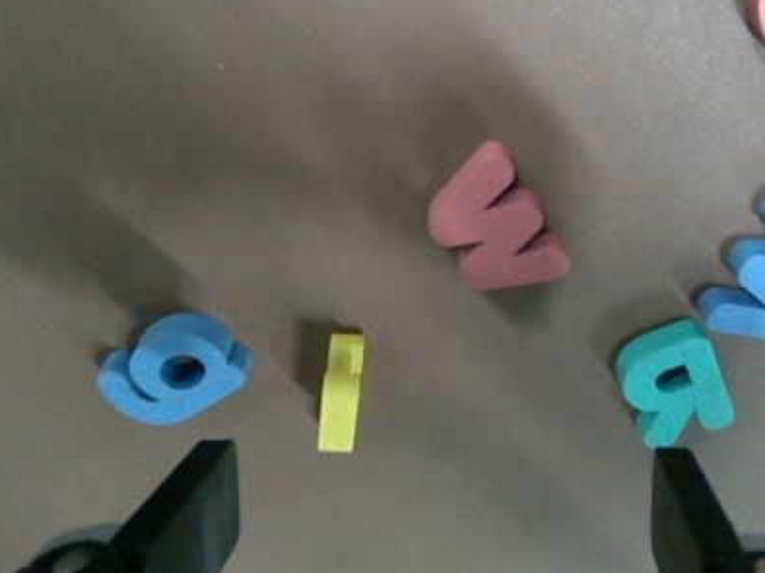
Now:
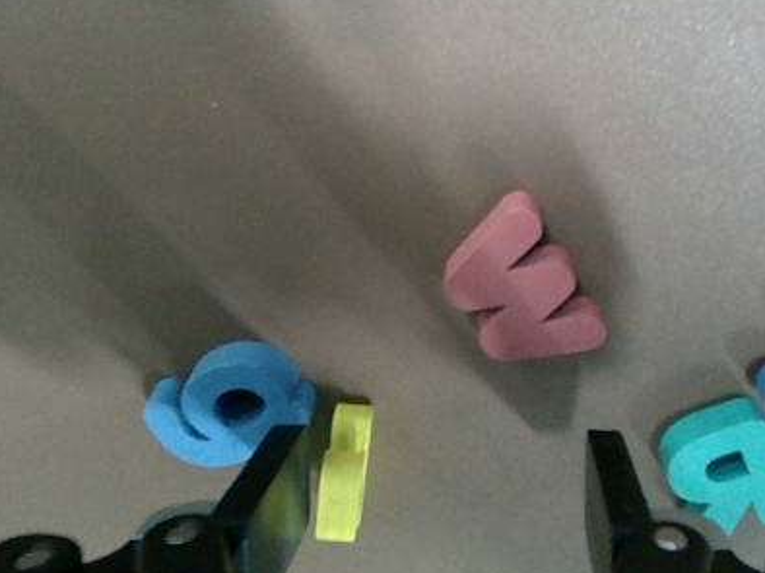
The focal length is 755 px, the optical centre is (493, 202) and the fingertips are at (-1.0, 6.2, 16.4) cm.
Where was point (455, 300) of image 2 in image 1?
[438, 237]
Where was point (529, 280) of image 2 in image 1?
[502, 219]
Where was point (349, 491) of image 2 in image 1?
[348, 407]
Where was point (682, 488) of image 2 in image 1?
[635, 399]
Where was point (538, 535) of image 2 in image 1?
[513, 443]
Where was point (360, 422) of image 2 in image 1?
[353, 349]
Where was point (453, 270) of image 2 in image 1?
[436, 211]
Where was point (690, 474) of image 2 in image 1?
[642, 387]
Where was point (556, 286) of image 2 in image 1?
[526, 224]
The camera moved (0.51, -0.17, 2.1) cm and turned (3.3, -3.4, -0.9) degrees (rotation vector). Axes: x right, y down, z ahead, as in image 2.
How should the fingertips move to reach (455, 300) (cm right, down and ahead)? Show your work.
Match in image 1: (438, 237)
Lens distortion: small
With the camera's turn undone = (438, 237) rotated by (-3.3, 3.4, 0.9) degrees = (482, 280)
Disparity in x = 482 − 455 = 27 px
Pixels from centre = 482 − 493 = -11 px
Depth = (focal length × move right − pixels from centre × move ahead) / disparity = (755 × 0.51 − (-11) × 2.1) / 27 = (385.05 − (-23.1)) / 27 = 408.15 / 27 = 15.1 cm
Right of the camera = (x − centre x) × depth / focal length = (455 − 493) × 15.1 / 755 = -0.8 cm
Down from the camera = (y − centre y) × depth / focal length = (300 − 202) × 15.1 / 755 = 2.0 cm
From the fingertips = (right, down, depth) − fingertips = (-0.8, 2.0, 15.1) − (-1.0, 6.2, 16.4) = (0.2, -4.2, -1.3) cm
Between the fingers? no
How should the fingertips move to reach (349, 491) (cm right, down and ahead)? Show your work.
Match in image 1: (348, 407)
Lens distortion: small
With the camera's turn undone = (348, 407) rotated by (-3.3, 3.4, 0.9) degrees = (388, 450)
Disparity in y = 450 − 491 = -41 px
Pixels from centre = 450 − 202 = 248 px
Depth = (focal length × move down − pixels from centre × move ahead) / disparity = (755 × (-0.17) − 248 × 2.1) / (-41) = (-128.35 − 520.8) / (-41) = -649.15 / (-41) = 15.8 cm
Right of the camera = (x − centre x) × depth / focal length = (349 − 493) × 15.8 / 755 = -3.0 cm
Down from the camera = (y − centre y) × depth / focal length = (491 − 202) × 15.8 / 755 = 6.0 cm
From the fingertips = (right, down, depth) − fingertips = (-3.0, 6.0, 15.8) − (-1.0, 6.2, 16.4) = (-2.0, -0.2, -0.6) cm
Between the fingers? yes
